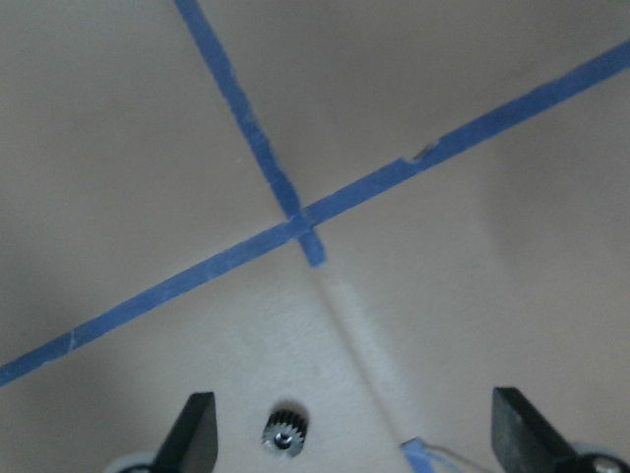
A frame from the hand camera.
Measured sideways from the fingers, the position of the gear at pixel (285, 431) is 28 millimetres to the left.
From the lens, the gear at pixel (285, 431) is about 232 millimetres away.
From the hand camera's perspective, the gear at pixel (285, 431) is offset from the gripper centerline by 49 millimetres down.
